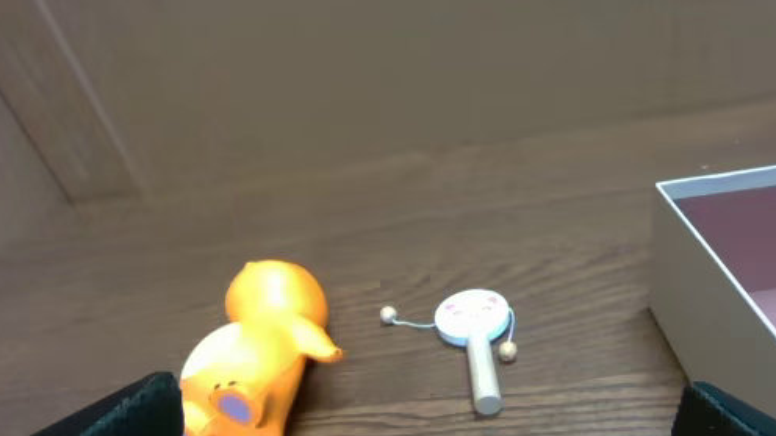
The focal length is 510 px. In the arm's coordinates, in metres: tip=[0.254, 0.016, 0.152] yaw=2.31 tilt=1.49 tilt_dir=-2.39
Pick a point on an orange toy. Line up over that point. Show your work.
Orange toy: at (240, 377)
Going straight down, the gripper lands: below the image
Offset right in the image ≈ -0.108 m
Offset up in the image ≈ 0.105 m
Image right, in the arm's axes = (cos(yaw), sin(yaw)) = (cos(2.31), sin(2.31)) = (-0.674, 0.739)
Image up, in the arm's axes = (-sin(yaw), cos(yaw)) = (-0.739, -0.674)
Move = offset right × image right + offset up × image up = -0.108 × (-0.674, 0.739) + 0.105 × (-0.739, -0.674) = (-0.005, -0.151) m
Goal = tip + move = (0.254, 0.016) + (-0.005, -0.151) = (0.249, -0.135) m
Distance to move = √((-0.005)² + (-0.151)²) = 0.151 m
Lined up already (within 0.02 m)? 0.151 ≥ 0.02, so no
